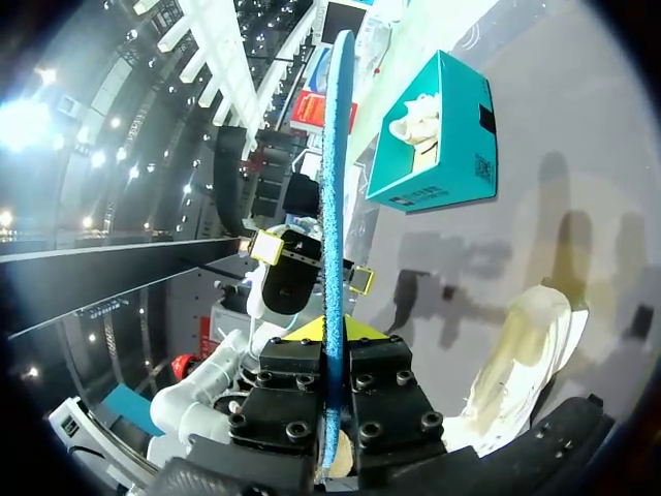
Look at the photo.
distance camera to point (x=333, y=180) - 7cm
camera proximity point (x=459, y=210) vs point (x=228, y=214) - point (x=459, y=210)
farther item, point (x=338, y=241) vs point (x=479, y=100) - point (x=479, y=100)
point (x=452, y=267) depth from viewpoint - 39cm
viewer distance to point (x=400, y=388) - 6cm
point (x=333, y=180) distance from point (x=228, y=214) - 785cm
